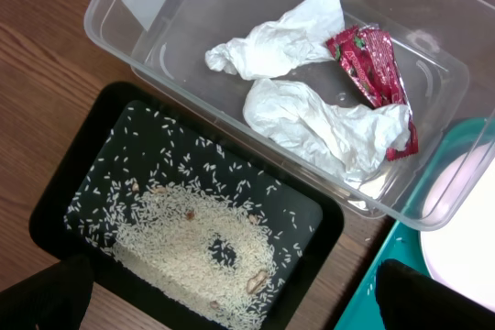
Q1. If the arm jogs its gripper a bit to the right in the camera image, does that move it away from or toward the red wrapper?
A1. toward

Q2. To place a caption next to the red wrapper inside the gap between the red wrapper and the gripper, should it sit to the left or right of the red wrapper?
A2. left

